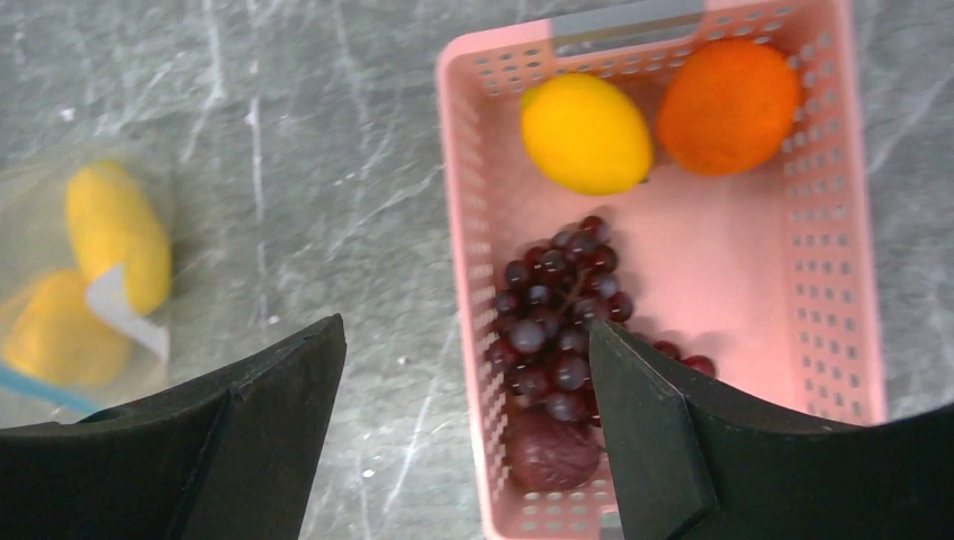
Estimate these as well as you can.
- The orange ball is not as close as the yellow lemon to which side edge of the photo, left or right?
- Left.
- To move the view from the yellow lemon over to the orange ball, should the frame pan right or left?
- Right.
